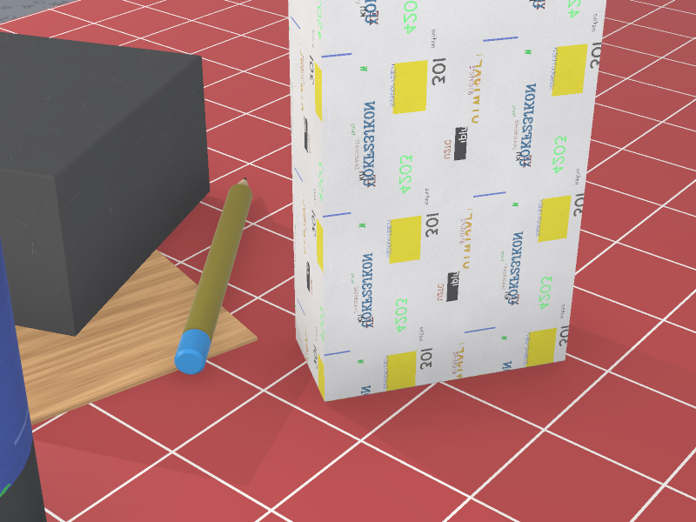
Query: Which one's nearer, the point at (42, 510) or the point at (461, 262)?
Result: The point at (42, 510).
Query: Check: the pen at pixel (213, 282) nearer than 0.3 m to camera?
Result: No.
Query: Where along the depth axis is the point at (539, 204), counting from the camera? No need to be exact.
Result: 0.38 m.
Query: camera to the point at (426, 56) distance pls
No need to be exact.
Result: 0.35 m.
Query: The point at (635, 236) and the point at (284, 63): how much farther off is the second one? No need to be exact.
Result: 0.17 m.
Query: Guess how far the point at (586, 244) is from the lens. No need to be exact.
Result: 0.49 m.
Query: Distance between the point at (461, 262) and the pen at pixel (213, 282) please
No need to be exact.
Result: 0.10 m.
